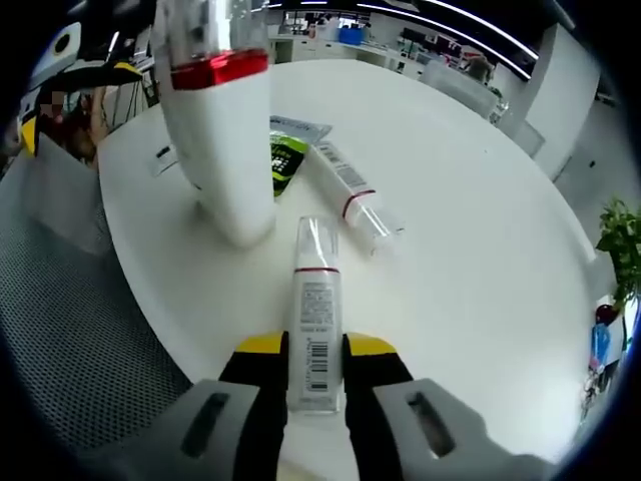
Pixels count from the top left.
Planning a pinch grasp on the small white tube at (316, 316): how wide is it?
2.7 centimeters

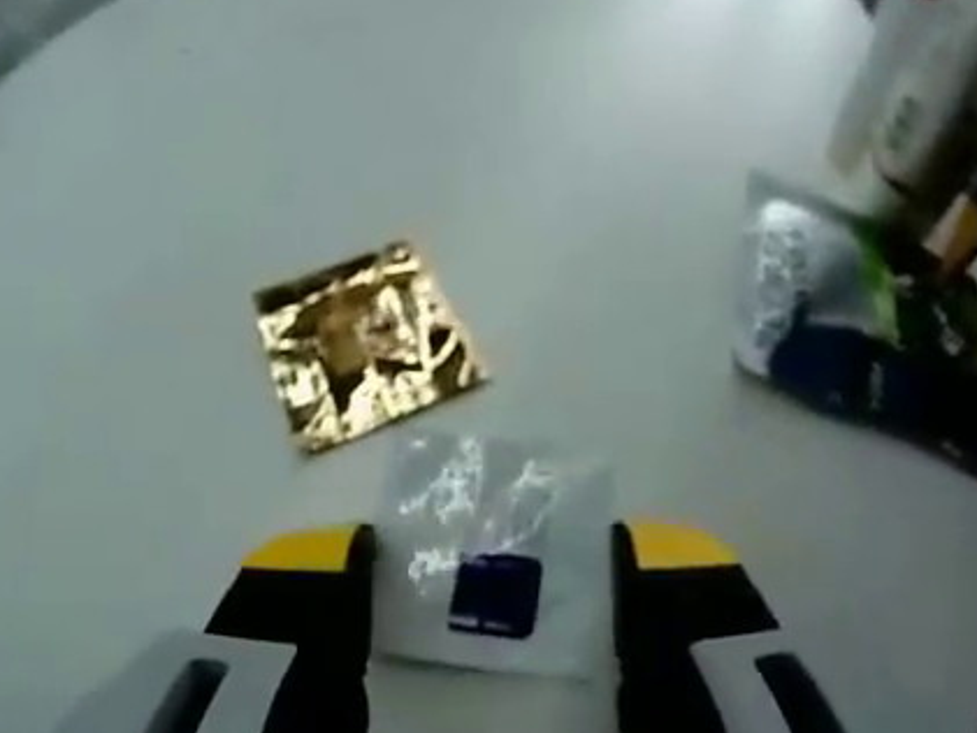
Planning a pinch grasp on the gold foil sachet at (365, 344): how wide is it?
6.3 centimeters

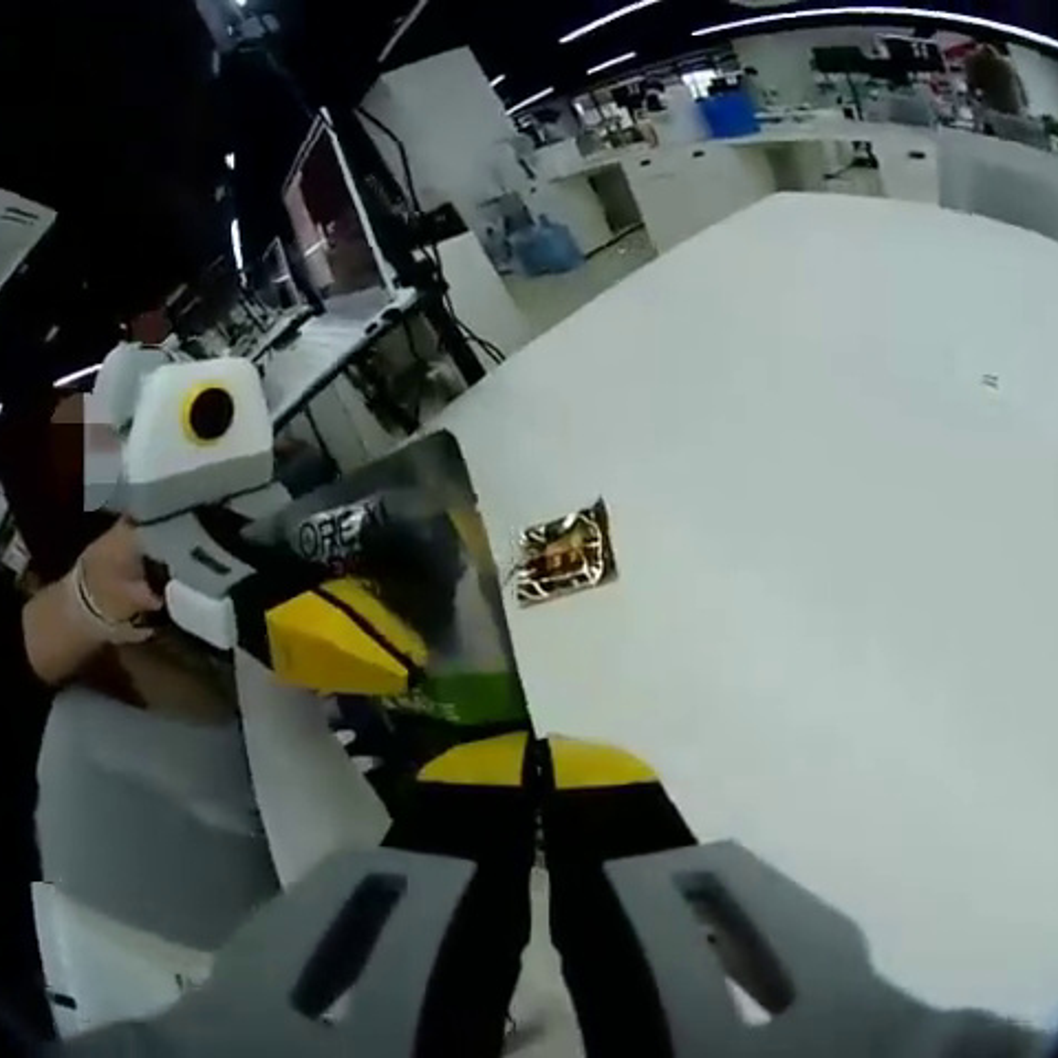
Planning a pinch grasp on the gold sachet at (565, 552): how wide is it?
6.4 centimeters

